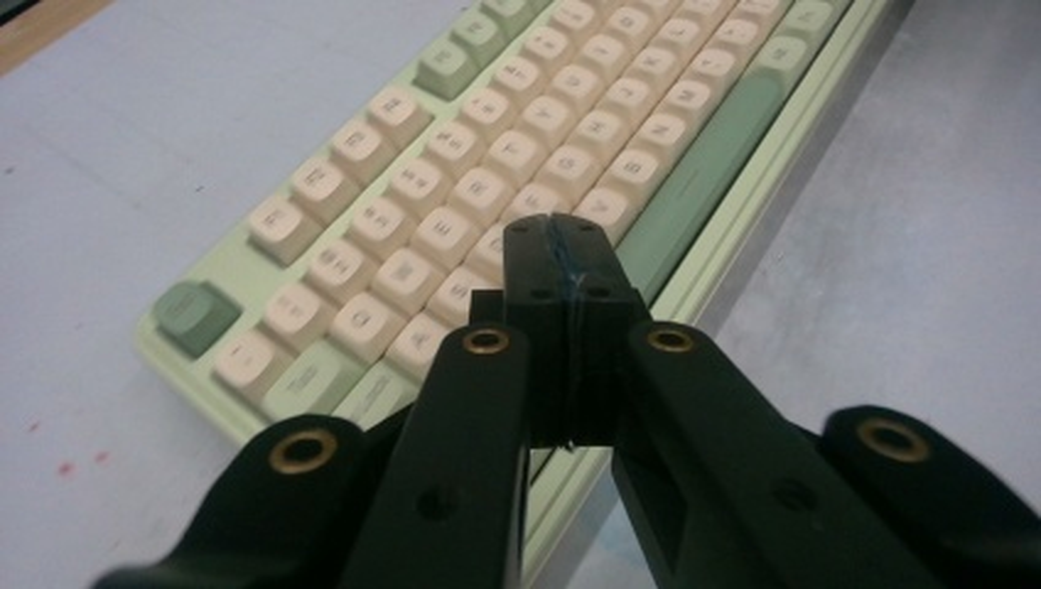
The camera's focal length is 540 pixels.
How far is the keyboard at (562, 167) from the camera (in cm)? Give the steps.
Physical size ~ 24.4 cm
Endpoints: (157, 301), (843, 76)
Size in pixels = sqrt((843 - 157)**2 + (301 - 76)**2) = 722 px
Depth = focal length * physical size / size in pixels = 540 * 24.4 / 722 = 18.2 cm
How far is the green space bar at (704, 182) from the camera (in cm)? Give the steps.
Physical size ~ 1.7 cm
Endpoints: (677, 164), (722, 195)
Size in pixels = sqrt((722 - 677)**2 + (195 - 164)**2) = 55 px
Depth = focal length * physical size / size in pixels = 540 * 1.7 / 55 = 16.7 cm
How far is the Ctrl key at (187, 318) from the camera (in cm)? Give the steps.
Physical size ~ 1.8 cm
Endpoints: (169, 339), (214, 290)
Size in pixels = sqrt((214 - 169)**2 + (339 - 290)**2) = 67 px
Depth = focal length * physical size / size in pixels = 540 * 1.8 / 67 = 14.5 cm
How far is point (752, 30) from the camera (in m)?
0.20
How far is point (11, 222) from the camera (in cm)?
23.7
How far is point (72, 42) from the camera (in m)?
0.30
